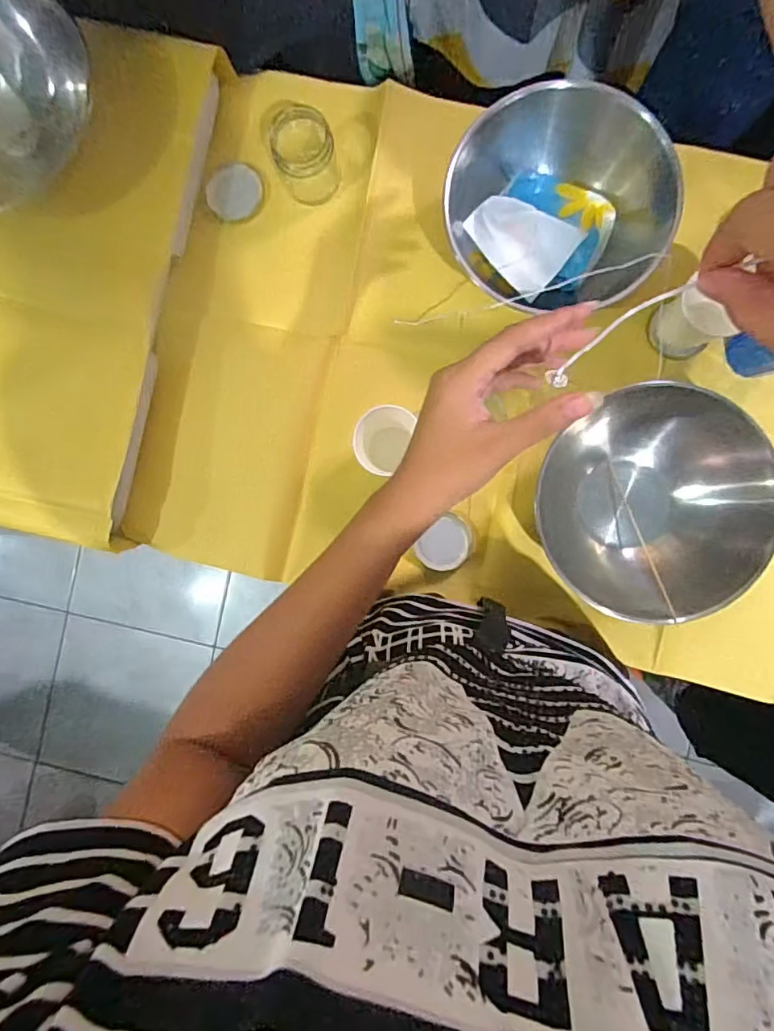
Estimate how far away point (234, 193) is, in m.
0.653
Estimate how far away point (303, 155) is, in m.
0.584
